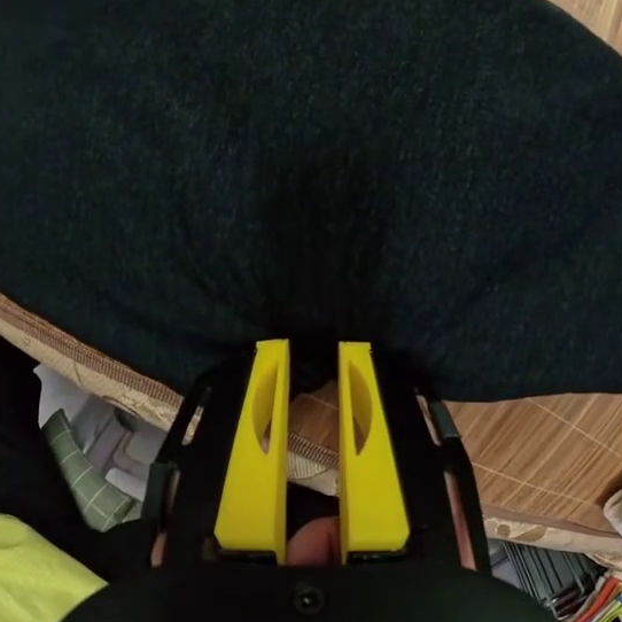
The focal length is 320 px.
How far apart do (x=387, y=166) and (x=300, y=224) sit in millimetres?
48

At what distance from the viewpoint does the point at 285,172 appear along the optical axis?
0.465 ft

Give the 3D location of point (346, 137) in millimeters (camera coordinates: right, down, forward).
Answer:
(15, -80, 136)

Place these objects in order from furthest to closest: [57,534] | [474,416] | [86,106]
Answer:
[57,534] > [474,416] > [86,106]

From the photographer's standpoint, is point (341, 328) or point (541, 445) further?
point (541, 445)

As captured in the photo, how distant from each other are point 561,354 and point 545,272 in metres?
0.047

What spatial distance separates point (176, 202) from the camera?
143mm

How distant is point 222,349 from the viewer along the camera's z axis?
0.170m

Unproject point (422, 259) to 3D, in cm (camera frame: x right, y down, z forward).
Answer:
(5.3, -2.5, 14.9)

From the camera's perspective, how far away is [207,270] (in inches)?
6.02

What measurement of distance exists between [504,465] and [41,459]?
589 millimetres

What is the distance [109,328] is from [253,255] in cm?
9.1

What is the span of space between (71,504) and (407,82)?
0.610 meters

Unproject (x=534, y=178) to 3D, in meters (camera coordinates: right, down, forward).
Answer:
(0.112, -0.071, 0.134)

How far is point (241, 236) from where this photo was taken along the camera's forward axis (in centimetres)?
14.9

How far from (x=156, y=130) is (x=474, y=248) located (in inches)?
6.43

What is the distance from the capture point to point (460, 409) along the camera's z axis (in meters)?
0.221

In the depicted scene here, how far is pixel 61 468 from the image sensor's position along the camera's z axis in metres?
0.378

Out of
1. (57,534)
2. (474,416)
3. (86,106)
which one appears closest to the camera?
(86,106)

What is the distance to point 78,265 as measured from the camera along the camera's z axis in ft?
0.480

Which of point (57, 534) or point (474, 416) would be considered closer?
point (474, 416)

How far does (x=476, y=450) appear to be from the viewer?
9.09 inches

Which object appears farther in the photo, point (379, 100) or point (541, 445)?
point (541, 445)
